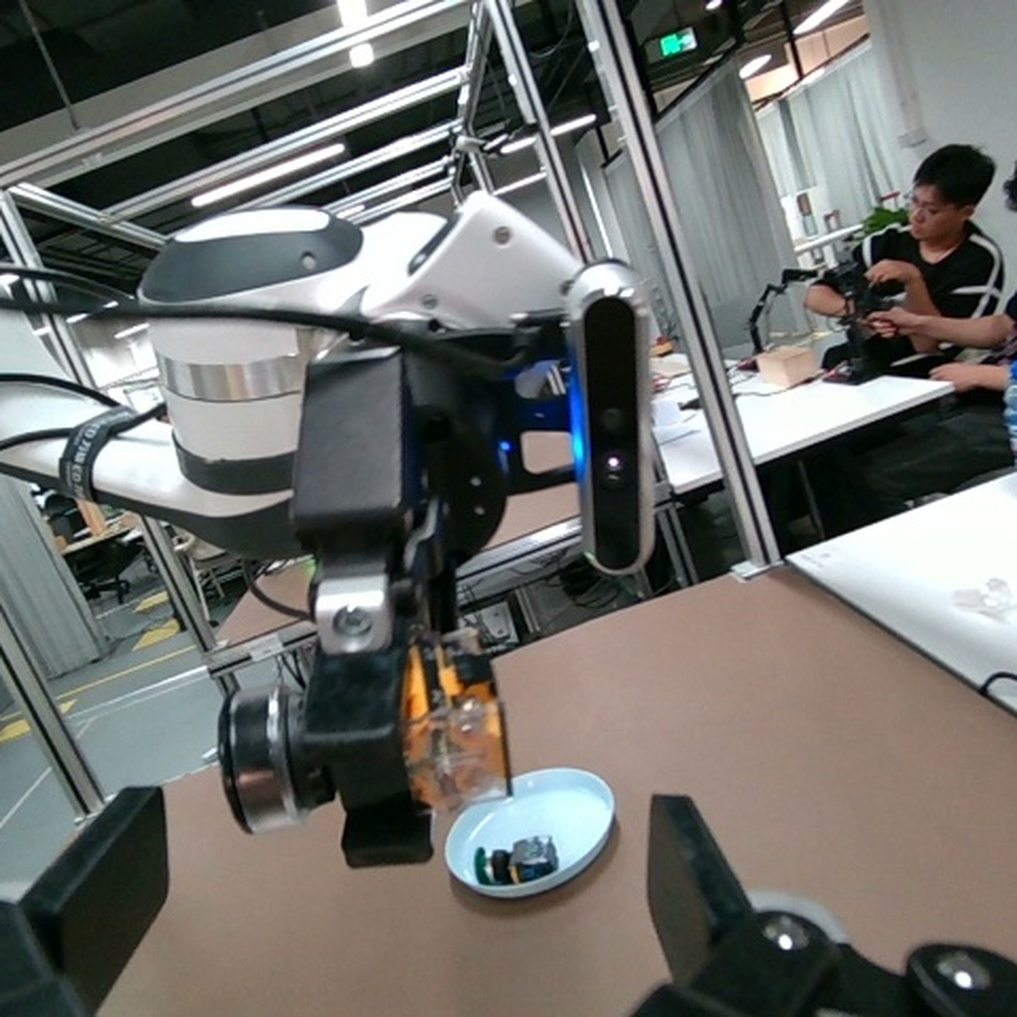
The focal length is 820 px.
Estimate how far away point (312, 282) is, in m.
0.32
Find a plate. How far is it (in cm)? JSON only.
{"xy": [564, 806], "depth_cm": 87.8}
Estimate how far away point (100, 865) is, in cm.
12.2
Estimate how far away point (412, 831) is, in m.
0.27
